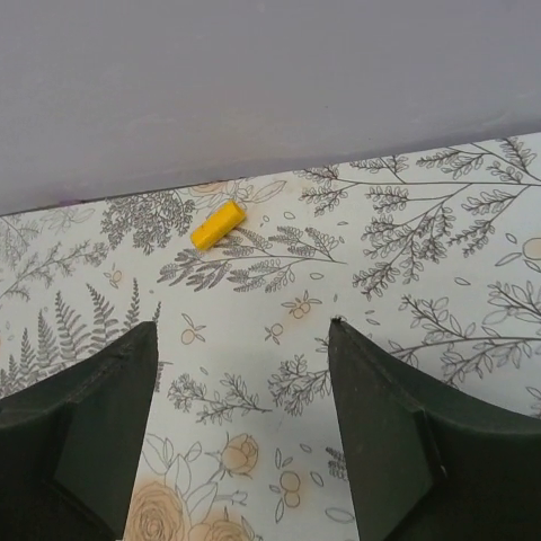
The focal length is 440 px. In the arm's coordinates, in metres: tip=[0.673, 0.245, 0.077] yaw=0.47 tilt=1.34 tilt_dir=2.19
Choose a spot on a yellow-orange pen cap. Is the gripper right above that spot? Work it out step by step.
Yellow-orange pen cap: at (230, 214)
Spot straight below the gripper: (309, 364)
Gap right in the image ≈ -0.034 m
Gap up in the image ≈ 0.079 m
Image right, in the arm's axes = (cos(yaw), sin(yaw)) = (cos(0.47), sin(0.47)) = (0.892, 0.453)
Image up, in the arm's axes = (-sin(yaw), cos(yaw)) = (-0.453, 0.892)
Move = gap right · image right + gap up · image up = -0.034 · (0.892, 0.453) + 0.079 · (-0.453, 0.892) = (-0.066, 0.055) m
Goal = tip + move = (0.673, 0.245) + (-0.066, 0.055) = (0.607, 0.300) m
Distance to move = √((-0.066)² + 0.055²) = 0.086 m
Lined up (within 0.02 m)? 0.086 ≥ 0.02, so no
